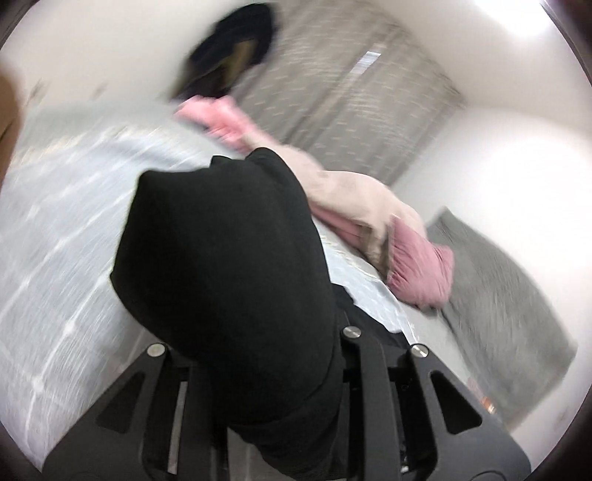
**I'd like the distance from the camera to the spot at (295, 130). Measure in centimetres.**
around 207.9 cm

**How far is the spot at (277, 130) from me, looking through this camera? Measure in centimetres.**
around 207.7 cm

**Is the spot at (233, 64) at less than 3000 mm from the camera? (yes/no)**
yes

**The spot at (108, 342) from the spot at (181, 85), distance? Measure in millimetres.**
around 2144 mm

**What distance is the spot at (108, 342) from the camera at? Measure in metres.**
around 0.141 m

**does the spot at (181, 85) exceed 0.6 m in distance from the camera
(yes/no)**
yes

